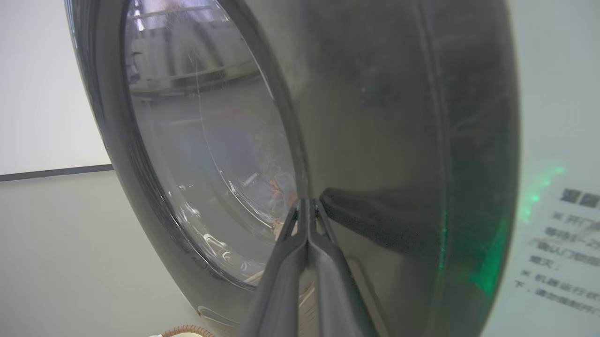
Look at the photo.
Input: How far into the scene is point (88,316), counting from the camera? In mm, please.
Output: approx. 544 mm
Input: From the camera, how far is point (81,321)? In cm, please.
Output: approx. 53 cm
